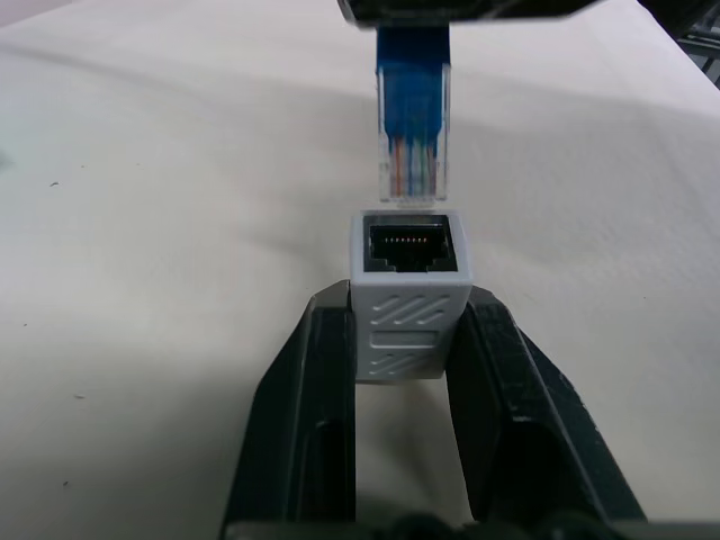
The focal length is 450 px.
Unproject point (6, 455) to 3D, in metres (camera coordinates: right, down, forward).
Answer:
(-0.069, 0.036, 0.085)

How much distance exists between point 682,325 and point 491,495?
94 millimetres

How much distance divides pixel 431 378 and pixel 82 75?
209 mm

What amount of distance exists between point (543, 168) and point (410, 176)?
4.87 inches

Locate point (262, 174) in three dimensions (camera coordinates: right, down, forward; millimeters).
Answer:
(-34, -34, 157)

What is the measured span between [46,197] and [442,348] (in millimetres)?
132

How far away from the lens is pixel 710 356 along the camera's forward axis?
4.61 inches

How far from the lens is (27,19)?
24.1 cm

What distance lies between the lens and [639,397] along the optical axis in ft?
0.34

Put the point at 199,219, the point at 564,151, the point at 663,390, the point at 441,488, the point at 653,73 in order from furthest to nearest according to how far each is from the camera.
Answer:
the point at 653,73, the point at 564,151, the point at 199,219, the point at 663,390, the point at 441,488

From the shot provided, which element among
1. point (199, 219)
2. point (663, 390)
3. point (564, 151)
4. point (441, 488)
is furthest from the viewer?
point (564, 151)

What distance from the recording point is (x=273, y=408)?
62 millimetres

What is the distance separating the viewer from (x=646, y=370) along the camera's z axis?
0.11 metres

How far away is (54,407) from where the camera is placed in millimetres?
93

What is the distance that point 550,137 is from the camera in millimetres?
201

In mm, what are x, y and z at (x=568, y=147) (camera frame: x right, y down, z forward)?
(93, -55, 196)

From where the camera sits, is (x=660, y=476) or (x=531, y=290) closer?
(x=660, y=476)

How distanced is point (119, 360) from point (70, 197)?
0.227 ft

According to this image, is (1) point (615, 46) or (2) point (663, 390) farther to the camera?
(1) point (615, 46)

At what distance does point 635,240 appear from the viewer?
0.501 feet

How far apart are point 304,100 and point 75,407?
0.512ft

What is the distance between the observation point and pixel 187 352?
0.10m

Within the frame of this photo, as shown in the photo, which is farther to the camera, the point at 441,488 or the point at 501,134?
the point at 501,134
